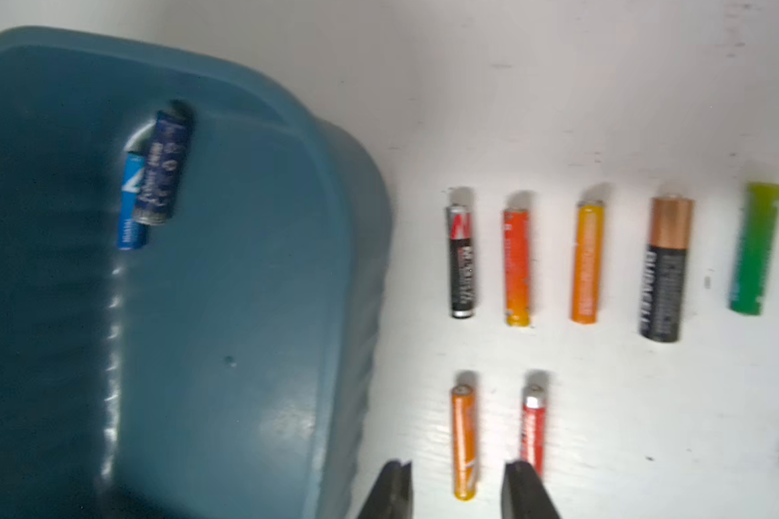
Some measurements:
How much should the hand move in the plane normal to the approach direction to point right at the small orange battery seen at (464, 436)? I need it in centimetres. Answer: You'd move 0.8 cm to the right and 6.4 cm down.
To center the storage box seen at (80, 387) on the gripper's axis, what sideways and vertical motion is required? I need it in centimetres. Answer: The in-plane displacement from the gripper axis to the storage box seen at (80, 387) amounts to 18.0 cm to the left and 7.5 cm down.
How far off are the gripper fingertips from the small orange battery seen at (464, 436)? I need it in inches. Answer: 3.7 in from the fingertips.
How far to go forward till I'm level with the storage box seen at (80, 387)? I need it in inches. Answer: 4.0 in more.
